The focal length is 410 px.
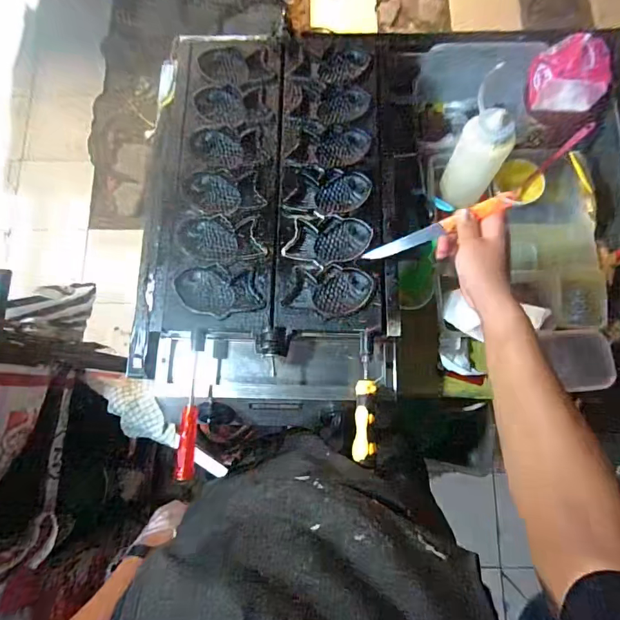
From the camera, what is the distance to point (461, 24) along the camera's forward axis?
6.234ft

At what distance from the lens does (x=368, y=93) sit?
0.660 meters

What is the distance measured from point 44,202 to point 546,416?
6.108ft

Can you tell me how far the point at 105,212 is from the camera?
1612 millimetres

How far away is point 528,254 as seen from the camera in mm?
789

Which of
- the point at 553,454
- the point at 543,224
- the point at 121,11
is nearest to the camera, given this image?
the point at 553,454

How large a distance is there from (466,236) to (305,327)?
0.241 metres

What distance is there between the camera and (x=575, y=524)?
36.5 cm

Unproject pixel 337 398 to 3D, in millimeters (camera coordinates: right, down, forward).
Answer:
(42, 135, 627)

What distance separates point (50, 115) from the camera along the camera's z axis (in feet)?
5.456

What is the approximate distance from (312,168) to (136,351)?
15.02 inches

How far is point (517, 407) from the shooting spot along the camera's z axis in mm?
434

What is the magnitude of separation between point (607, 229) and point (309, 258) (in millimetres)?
540

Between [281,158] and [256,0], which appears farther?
[256,0]

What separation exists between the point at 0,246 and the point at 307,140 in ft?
4.926

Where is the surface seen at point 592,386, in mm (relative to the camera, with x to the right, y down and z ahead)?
(453, 123, 658)

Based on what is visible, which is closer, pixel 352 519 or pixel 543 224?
pixel 352 519

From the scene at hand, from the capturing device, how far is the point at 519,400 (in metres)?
0.434

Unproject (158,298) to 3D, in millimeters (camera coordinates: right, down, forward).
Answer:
(-221, -17, 599)

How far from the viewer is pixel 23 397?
2.047 feet

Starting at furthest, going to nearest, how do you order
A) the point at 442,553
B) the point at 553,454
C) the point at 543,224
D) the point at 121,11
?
the point at 121,11, the point at 543,224, the point at 553,454, the point at 442,553

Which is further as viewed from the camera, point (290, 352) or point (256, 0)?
point (256, 0)

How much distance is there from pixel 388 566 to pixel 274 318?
357 mm
